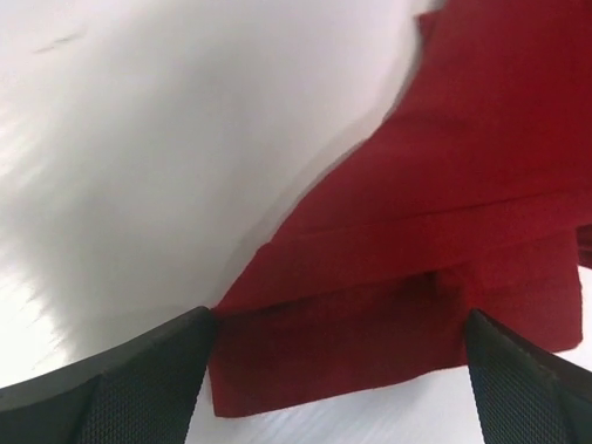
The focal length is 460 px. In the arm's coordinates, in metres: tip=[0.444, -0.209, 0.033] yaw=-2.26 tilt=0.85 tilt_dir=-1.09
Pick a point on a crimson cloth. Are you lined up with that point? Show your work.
Crimson cloth: pixel (563, 107)
Going straight down, the gripper lands at: (328, 313)
Gap right in the image ≈ 0.098 m
Gap up in the image ≈ 0.077 m
Image right, in the arm's axes = (cos(yaw), sin(yaw)) = (cos(-2.26), sin(-2.26)) = (-0.636, -0.772)
Image up, in the arm's axes = (-sin(yaw), cos(yaw)) = (0.772, -0.636)
Move = gap right · image right + gap up · image up = 0.098 · (-0.636, -0.772) + 0.077 · (0.772, -0.636) = (-0.003, -0.125) m
New position = tip + move = (0.444, -0.209) + (-0.003, -0.125) = (0.441, -0.334) m
Length of the move = √((-0.003)² + (-0.125)²) = 0.125 m
Lined up (within 0.02 m)? 0.125 ≥ 0.02, so no
